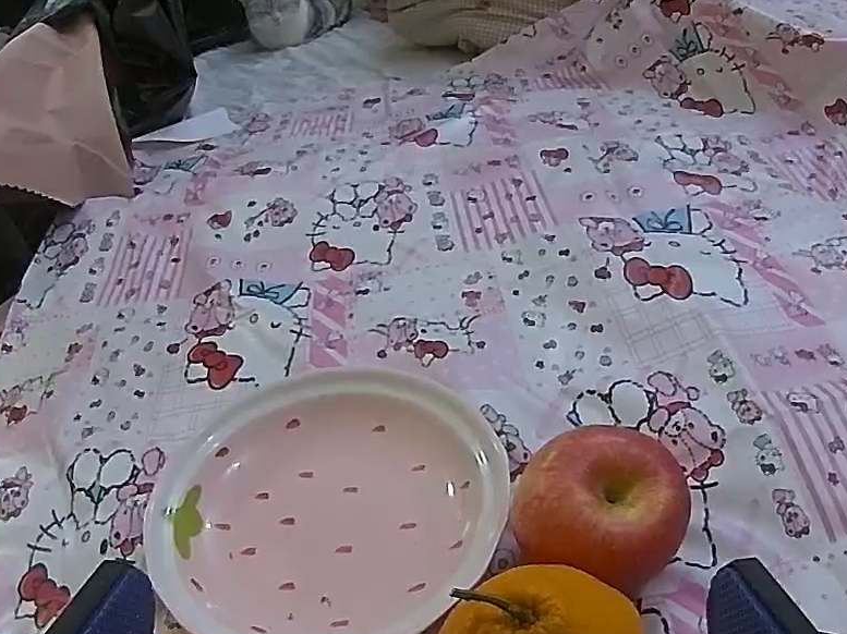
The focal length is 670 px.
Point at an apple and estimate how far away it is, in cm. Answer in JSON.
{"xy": [601, 507], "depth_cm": 28.1}
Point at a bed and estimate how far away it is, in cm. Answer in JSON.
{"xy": [841, 261], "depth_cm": 44.0}
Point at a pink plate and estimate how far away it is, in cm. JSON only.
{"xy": [328, 512], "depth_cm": 37.3}
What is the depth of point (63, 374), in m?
0.483
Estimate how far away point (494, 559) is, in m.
0.330
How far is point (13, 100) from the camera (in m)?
0.576
